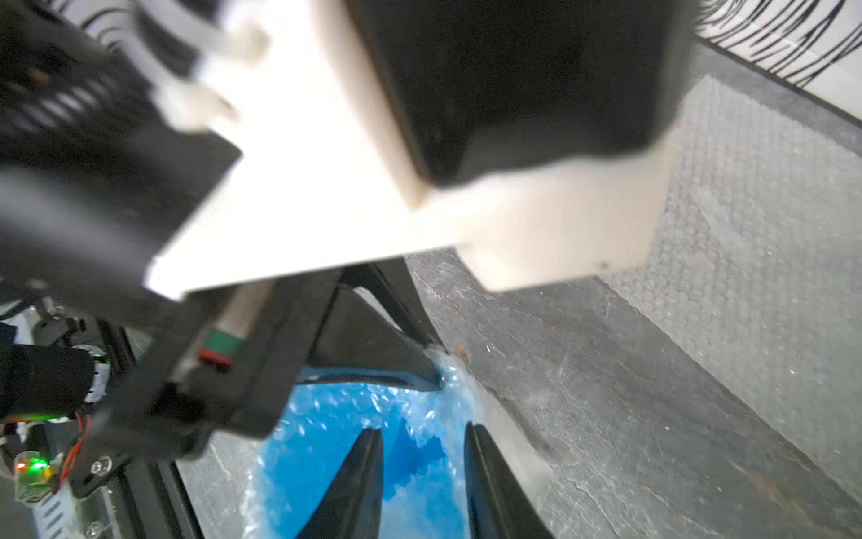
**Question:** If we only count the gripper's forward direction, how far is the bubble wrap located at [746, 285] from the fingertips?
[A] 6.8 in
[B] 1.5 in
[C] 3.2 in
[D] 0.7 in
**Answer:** [A]

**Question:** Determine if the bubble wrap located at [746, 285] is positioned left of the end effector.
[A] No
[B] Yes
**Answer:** [A]

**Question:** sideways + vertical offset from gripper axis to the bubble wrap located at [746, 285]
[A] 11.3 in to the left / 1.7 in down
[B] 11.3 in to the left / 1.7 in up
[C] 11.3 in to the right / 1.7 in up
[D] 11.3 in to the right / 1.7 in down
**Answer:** [D]

